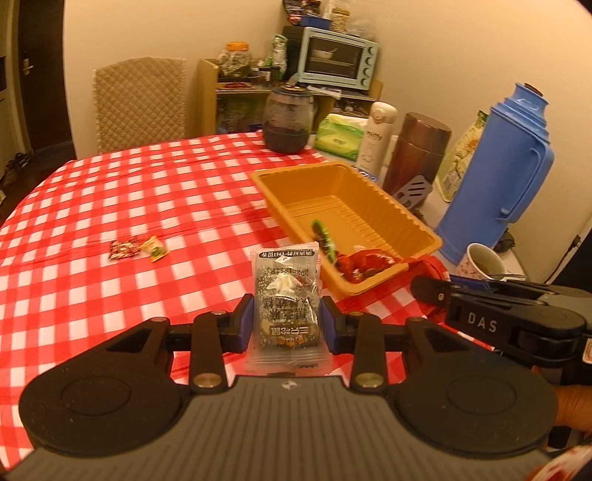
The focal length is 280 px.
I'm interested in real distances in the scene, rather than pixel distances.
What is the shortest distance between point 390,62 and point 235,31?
2.713 feet

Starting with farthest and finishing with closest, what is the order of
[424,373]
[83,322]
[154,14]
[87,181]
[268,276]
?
1. [154,14]
2. [87,181]
3. [83,322]
4. [268,276]
5. [424,373]

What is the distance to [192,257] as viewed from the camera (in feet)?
1.264

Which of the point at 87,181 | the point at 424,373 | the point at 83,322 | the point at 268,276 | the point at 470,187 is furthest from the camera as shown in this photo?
the point at 87,181

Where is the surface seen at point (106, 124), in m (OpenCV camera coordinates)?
(-0.802, -0.480, 0.956)

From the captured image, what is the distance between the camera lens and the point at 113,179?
0.503 metres

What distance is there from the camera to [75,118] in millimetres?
1023

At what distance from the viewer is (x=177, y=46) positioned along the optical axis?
41.88 inches

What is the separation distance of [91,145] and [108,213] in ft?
3.687

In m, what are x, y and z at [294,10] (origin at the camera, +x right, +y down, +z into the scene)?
(0.031, -1.187, 1.118)

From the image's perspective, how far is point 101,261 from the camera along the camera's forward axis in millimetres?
344

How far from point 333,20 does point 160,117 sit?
973 mm

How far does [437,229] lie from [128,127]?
1239 mm

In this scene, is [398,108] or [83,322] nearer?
[83,322]

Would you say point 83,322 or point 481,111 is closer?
point 83,322

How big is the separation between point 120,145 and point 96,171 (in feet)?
2.163

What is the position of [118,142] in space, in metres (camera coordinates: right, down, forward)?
(-0.769, -0.416, 1.035)

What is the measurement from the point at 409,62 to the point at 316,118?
578 millimetres

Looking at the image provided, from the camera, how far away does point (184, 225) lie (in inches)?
16.95

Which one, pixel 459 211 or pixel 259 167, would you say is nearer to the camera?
pixel 459 211

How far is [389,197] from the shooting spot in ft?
1.532

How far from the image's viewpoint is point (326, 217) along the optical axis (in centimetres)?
50.4

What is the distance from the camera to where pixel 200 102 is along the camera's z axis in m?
1.233
